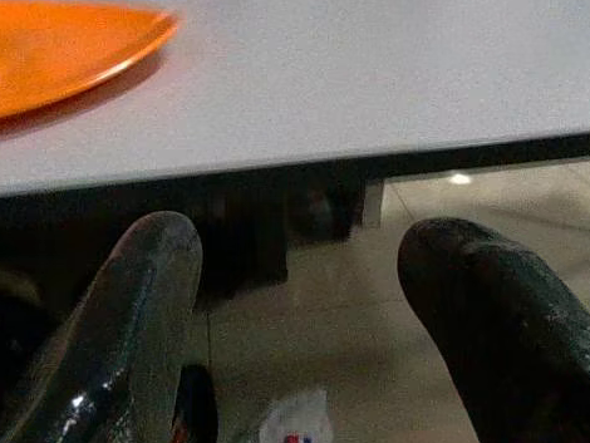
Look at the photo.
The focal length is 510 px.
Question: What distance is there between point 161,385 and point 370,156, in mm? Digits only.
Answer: 164

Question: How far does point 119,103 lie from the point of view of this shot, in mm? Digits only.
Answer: 262

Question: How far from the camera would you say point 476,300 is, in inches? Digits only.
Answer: 3.0

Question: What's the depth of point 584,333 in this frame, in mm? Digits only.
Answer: 64

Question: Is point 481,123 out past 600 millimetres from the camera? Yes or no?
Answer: No.

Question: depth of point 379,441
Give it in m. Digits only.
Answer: 0.887

